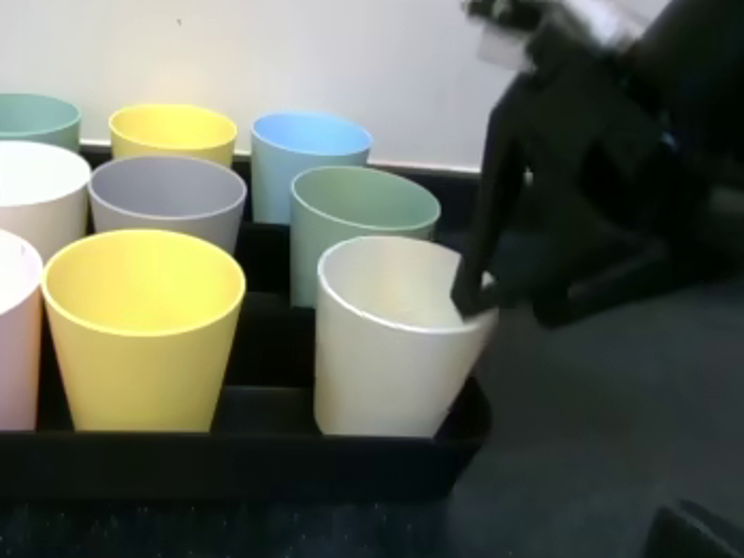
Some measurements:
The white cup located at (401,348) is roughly 6.4 cm across.
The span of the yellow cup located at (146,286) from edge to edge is 6.2 cm.
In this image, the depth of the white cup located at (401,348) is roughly 25.1 cm.
